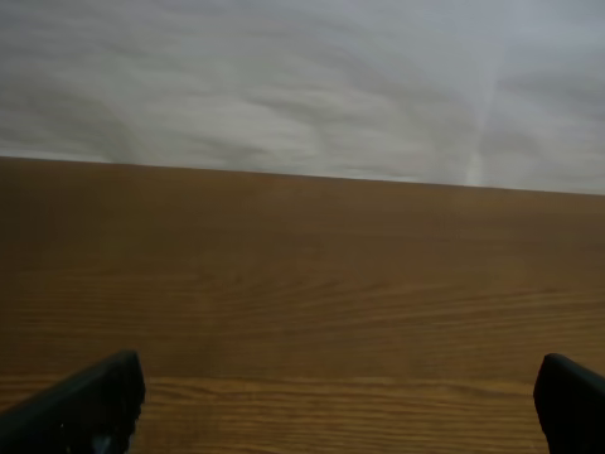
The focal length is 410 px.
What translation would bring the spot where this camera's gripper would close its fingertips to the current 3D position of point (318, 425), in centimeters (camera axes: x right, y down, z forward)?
(0.3, 9.9, 18.1)

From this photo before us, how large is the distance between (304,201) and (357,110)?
0.506 feet

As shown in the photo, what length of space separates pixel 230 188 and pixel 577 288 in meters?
0.449

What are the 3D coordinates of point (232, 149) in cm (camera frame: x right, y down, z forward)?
(-10.3, -11.6, 62.3)

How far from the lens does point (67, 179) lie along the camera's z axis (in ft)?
1.911

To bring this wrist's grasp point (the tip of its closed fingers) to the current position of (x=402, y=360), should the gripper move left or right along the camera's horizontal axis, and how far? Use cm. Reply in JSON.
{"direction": "right", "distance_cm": 7.4}

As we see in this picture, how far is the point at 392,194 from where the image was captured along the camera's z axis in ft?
1.959

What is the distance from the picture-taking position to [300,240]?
47.7 centimetres

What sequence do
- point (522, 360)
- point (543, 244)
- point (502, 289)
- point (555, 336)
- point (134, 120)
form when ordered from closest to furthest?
1. point (522, 360)
2. point (555, 336)
3. point (502, 289)
4. point (543, 244)
5. point (134, 120)

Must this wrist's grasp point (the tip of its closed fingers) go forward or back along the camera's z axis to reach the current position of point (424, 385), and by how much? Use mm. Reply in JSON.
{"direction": "forward", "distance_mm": 210}

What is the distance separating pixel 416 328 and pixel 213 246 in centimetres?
23.3

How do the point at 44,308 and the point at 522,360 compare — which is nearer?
the point at 522,360

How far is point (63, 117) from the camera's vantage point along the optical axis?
601 mm

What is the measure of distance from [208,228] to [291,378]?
236mm

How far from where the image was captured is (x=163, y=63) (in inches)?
22.06

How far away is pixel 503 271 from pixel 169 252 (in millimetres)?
365

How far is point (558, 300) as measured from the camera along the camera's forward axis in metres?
0.398

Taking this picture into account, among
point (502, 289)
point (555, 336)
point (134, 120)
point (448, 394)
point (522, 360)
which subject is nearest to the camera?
point (448, 394)

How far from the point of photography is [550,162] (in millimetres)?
614

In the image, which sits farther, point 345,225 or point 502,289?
point 345,225

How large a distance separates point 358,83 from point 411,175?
6.61 inches

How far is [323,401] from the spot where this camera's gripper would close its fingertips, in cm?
21.6

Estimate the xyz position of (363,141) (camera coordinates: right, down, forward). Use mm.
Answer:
(93, -128, 612)

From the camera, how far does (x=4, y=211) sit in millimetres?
503

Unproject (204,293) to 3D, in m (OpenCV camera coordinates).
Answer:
(-0.090, 0.062, 0.389)

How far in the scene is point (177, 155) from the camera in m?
0.630
